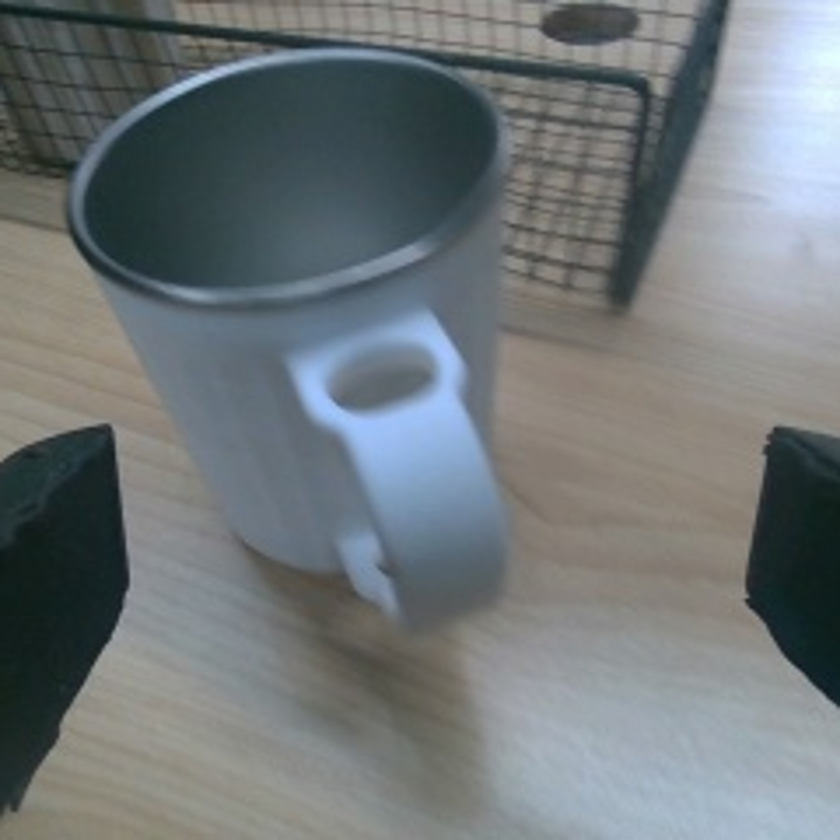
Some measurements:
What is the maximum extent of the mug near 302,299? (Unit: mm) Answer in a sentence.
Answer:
A ruler laid along the mug near 302,299 would read about 124mm.
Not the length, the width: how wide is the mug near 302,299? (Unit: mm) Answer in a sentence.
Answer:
For the mug near 302,299, the width is 72mm.
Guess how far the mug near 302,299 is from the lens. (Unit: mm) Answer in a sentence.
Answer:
The z-distance from the camera to the mug near 302,299 is 121mm.
